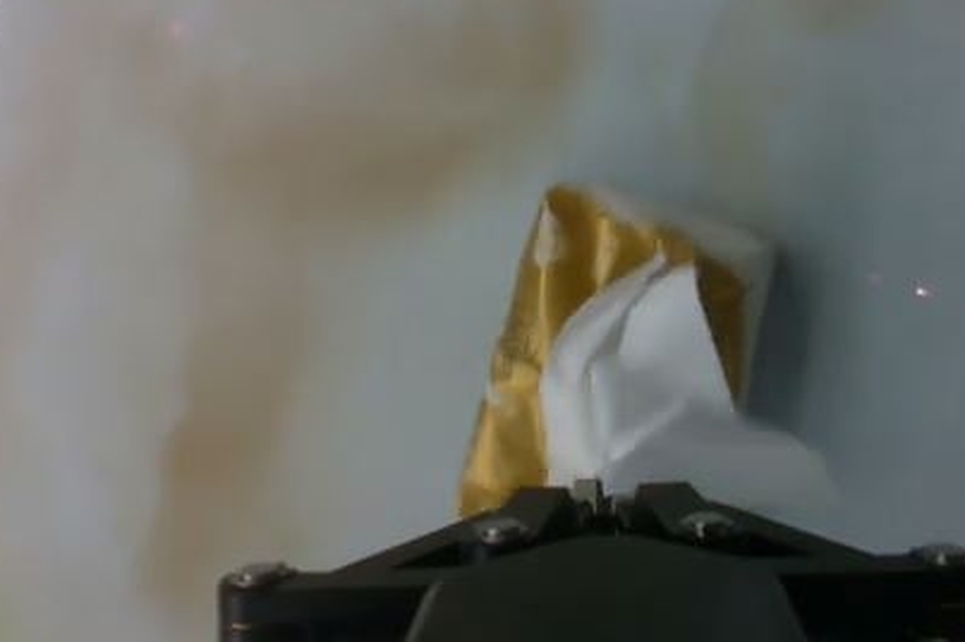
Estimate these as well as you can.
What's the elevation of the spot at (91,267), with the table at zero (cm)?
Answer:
Relative to the table, the height of the spot at (91,267) is 0.0 cm.
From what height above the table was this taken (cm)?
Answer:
The lens's height over the table is 44.9 cm.
